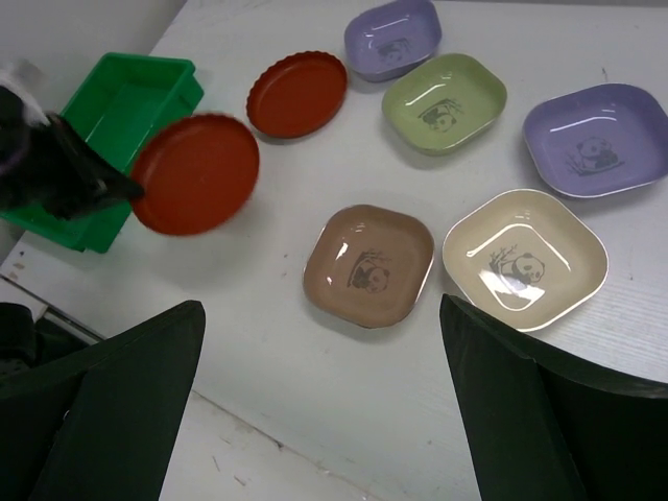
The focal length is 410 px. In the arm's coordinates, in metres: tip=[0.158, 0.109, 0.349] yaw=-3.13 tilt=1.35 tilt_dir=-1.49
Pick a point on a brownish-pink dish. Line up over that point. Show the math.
Brownish-pink dish: pixel (372, 258)
Going straight down, the gripper lands at: (425, 407)
Error right in the picture ≈ -0.047 m
Error up in the picture ≈ 0.177 m
Picture right, in the arm's axes = (cos(yaw), sin(yaw)) = (cos(-3.13), sin(-3.13)) = (-1.000, -0.012)
Picture up, in the arm's axes = (-sin(yaw), cos(yaw)) = (0.012, -1.000)
Move = error right × picture right + error up × picture up = -0.047 × (-1.000, -0.012) + 0.177 × (0.012, -1.000) = (0.049, -0.176) m
Target = tip + move = (0.158, 0.109) + (0.049, -0.176) = (0.207, -0.067) m
Length of the move = √(0.049² + (-0.176)²) = 0.183 m
Lined up already (within 0.02 m)? 0.183 ≥ 0.02, so no
